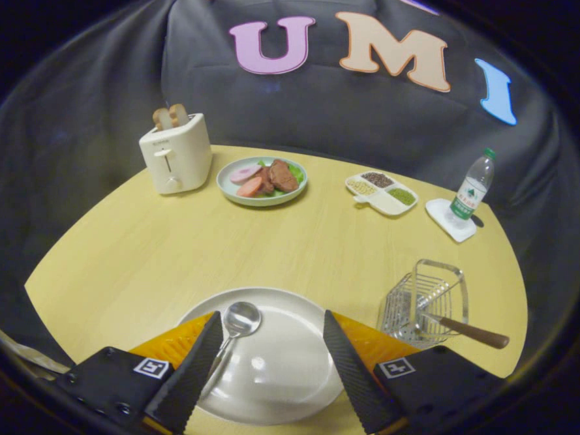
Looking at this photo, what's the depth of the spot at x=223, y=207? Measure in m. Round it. About 0.42 m
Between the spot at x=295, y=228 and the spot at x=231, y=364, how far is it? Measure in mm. About 270 mm
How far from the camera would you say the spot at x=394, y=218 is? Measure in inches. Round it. About 16 in
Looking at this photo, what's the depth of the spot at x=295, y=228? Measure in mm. About 379 mm
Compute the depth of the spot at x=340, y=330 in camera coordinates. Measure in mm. About 108 mm
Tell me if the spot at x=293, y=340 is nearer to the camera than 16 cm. No
